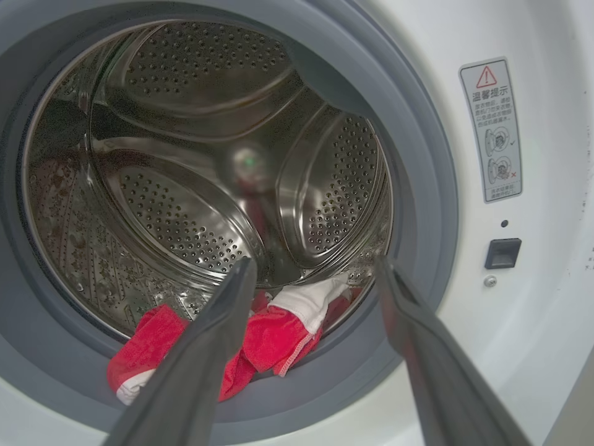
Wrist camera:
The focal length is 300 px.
<question>Depth of the steel drum at (x=185, y=205) from the viewer? Use m. Digits only.</question>
<answer>0.500</answer>
<question>What's the range from the camera to the point at (x=440, y=95)? Use m. Digits only.</question>
<answer>0.152</answer>
<question>Which of these is closer to the viewer: the point at (x=390, y=125) or the point at (x=252, y=386)?</question>
<answer>point at (x=390, y=125)</answer>
<question>distance camera the point at (x=593, y=103)
Use m. Digits only.</question>
<answer>0.140</answer>
<question>dist the steel drum at (x=185, y=205) to the point at (x=390, y=125)? Use m. Digits only.</question>
<answer>0.415</answer>
<question>Guess how far the point at (x=253, y=387) is from the lens. Use m. Digits only.</question>
<answer>0.278</answer>
<question>how far away is the point at (x=533, y=17) from the camera in this shot
Use m. Digits only.</question>
<answer>0.131</answer>
